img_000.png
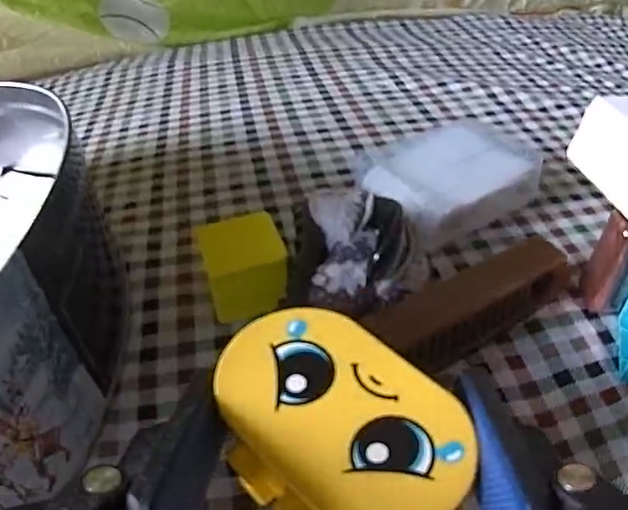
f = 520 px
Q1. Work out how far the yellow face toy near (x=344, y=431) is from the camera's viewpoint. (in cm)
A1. I'd estimate 9.9cm.

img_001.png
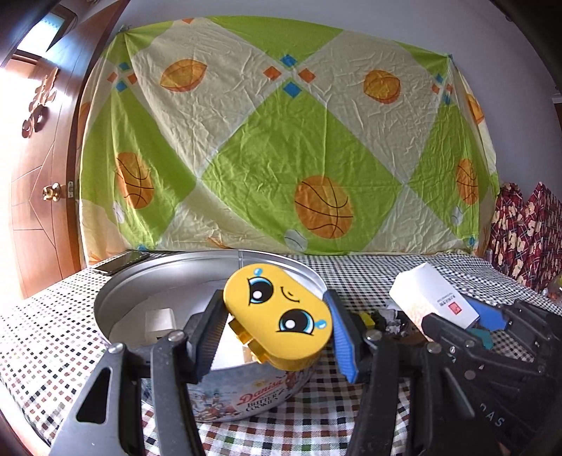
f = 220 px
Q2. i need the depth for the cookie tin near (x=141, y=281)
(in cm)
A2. Depth: 27.0cm.

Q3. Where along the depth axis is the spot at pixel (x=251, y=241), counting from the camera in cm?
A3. It's 56.2cm away.

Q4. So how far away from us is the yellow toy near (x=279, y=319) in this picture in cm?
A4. That's 9.7cm.

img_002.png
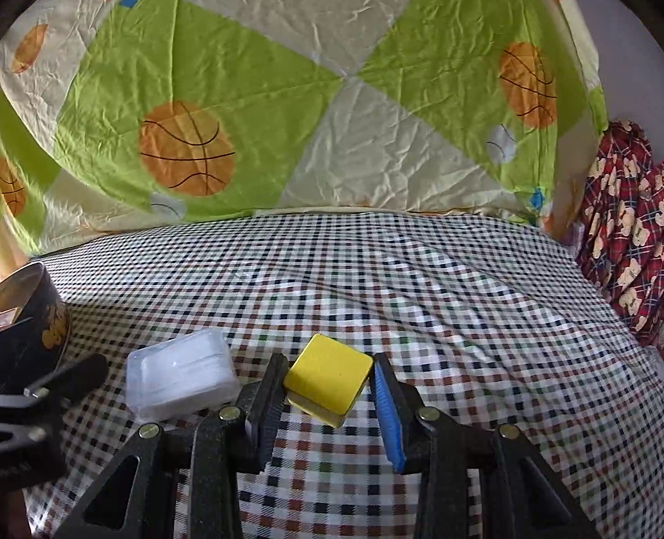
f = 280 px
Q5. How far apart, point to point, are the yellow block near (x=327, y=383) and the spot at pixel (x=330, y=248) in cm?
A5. They're about 23.9cm apart.

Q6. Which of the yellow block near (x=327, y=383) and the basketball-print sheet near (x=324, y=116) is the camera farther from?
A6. The basketball-print sheet is deeper.

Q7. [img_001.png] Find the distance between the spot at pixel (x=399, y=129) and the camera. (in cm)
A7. Its depth is about 47.2cm.

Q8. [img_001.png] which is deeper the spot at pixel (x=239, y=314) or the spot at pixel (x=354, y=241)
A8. The farther one is the spot at pixel (x=354, y=241).

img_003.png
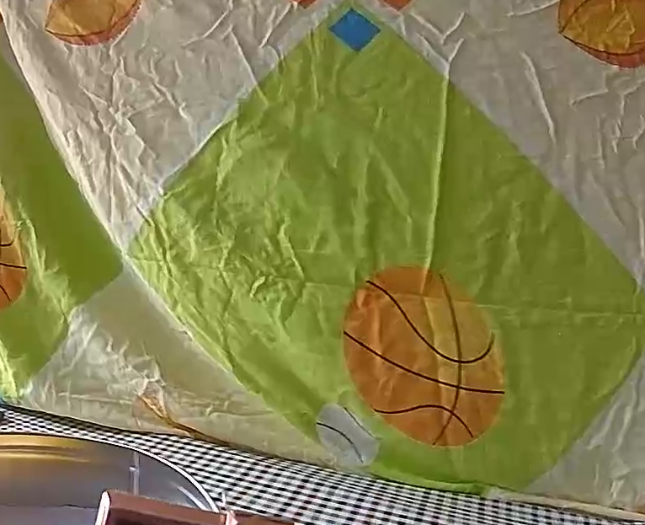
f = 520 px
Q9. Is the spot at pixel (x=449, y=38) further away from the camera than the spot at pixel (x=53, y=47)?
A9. no

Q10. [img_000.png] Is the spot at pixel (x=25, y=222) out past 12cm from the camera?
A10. yes

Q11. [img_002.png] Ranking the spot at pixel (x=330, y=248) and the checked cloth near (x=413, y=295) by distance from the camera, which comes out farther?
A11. Probably the spot at pixel (x=330, y=248).

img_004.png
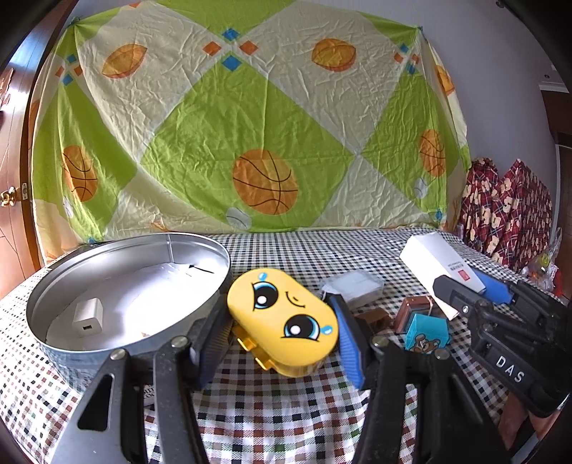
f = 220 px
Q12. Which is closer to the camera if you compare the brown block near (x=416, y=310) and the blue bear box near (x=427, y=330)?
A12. Should be the blue bear box.

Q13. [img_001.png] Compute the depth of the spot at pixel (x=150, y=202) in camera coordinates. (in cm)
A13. Estimated at 50.2cm.

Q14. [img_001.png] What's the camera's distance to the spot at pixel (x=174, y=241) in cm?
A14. 53.2cm or so.

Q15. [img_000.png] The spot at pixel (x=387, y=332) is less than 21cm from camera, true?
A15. yes

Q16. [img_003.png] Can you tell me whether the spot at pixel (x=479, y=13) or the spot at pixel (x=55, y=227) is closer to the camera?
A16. The nearer one is the spot at pixel (x=479, y=13).

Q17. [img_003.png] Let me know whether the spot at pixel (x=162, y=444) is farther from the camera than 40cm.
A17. yes

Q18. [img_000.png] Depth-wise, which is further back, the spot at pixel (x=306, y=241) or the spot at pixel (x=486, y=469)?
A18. The spot at pixel (x=306, y=241) is further.

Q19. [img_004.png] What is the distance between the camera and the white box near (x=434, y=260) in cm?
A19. Its depth is about 14.1cm.

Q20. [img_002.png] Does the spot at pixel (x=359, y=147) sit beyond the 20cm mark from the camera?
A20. yes

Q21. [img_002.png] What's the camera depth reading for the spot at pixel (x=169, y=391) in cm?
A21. Looks like 13.7cm.

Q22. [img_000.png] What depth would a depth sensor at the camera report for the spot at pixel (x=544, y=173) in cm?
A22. Estimated at 25.4cm.

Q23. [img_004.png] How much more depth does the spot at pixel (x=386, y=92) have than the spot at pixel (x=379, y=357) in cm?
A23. 39.4cm, approximately.

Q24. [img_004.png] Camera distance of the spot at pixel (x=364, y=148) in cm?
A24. 50.8cm or so.

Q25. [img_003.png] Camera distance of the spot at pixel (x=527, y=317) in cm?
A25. Roughly 43.8cm from the viewpoint.

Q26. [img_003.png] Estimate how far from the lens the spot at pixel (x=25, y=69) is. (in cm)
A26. Approximately 54.2cm.

